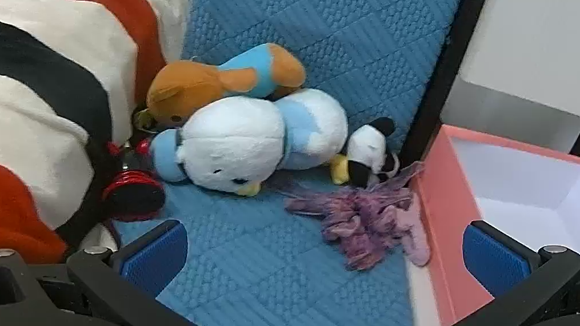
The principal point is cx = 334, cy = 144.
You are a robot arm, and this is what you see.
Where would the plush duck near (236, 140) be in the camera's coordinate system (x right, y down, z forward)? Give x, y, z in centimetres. (-11.0, 1.3, 45.6)
